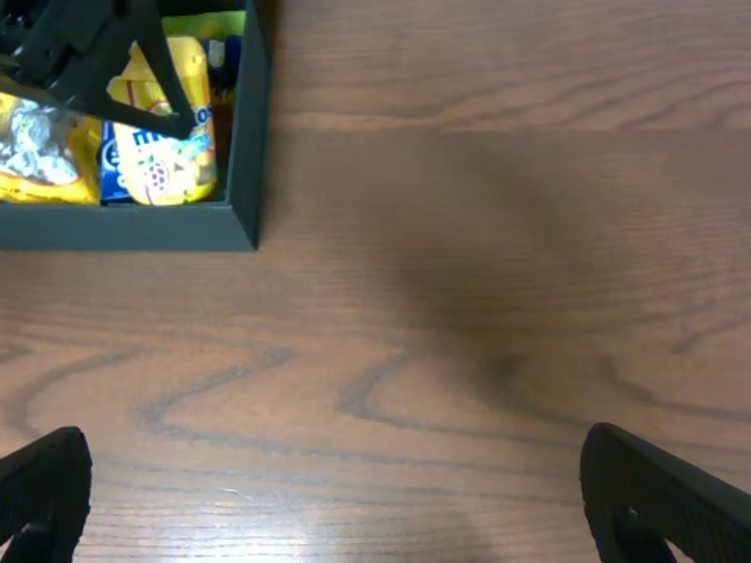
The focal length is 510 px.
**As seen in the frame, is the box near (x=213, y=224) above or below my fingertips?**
The box near (x=213, y=224) appears above the fingertips in the frame.

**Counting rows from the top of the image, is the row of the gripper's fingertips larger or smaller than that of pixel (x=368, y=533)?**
The row number is smaller for the gripper's fingertips.

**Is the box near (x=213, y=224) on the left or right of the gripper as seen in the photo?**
Left, I think.

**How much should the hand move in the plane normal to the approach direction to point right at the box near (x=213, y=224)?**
Move the gripper 77 mm to the left and 35 mm down.

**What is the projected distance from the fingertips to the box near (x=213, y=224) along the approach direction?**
Around 246 mm to go.

